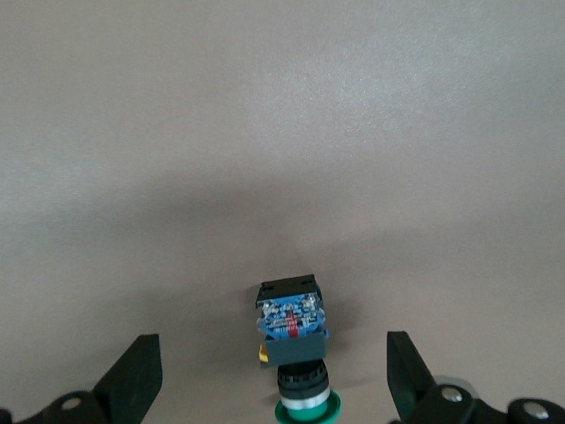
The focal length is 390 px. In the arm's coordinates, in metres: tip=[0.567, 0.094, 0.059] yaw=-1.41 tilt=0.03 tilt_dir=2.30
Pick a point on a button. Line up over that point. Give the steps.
Button: at (294, 353)
Where the gripper would land: (279, 304)
Error right in the image ≈ 0.008 m
Error up in the image ≈ -0.026 m
Image right, in the arm's axes = (cos(yaw), sin(yaw)) = (cos(-1.41), sin(-1.41)) = (0.160, -0.987)
Image up, in the arm's axes = (-sin(yaw), cos(yaw)) = (0.987, 0.160)
Move = error right * image right + error up * image up = 0.008 * (0.160, -0.987) + (-0.026) * (0.987, 0.160) = (-0.024, -0.012) m
Target = tip + move = (0.567, 0.094) + (-0.024, -0.012) = (0.543, 0.082) m
Length of the move = sqrt((-0.024)^2 + (-0.012)^2) = 0.027 m
Lined up to begin with (within 0.02 m)? 0.027 >= 0.02, so no
